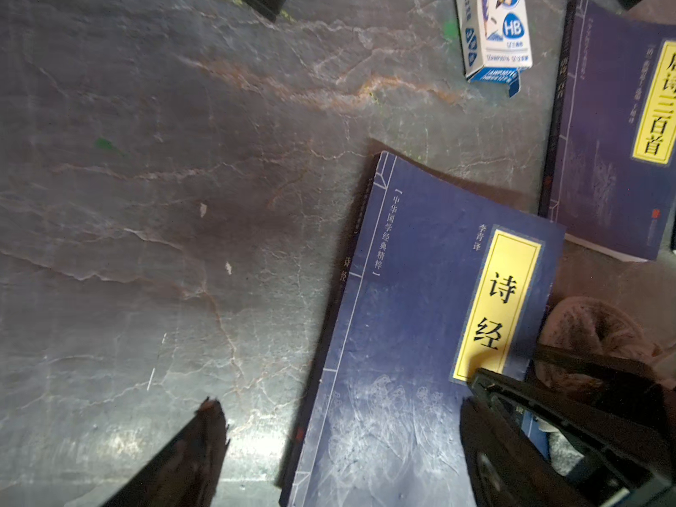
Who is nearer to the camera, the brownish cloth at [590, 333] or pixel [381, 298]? Pixel [381, 298], it seems.
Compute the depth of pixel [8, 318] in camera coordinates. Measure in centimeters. Somewhere near 12 cm.
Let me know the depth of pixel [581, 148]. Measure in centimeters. Around 23 cm.
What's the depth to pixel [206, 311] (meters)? About 0.14 m.
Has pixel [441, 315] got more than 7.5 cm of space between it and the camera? yes
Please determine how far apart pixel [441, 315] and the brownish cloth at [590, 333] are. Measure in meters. Approximately 0.14 m.
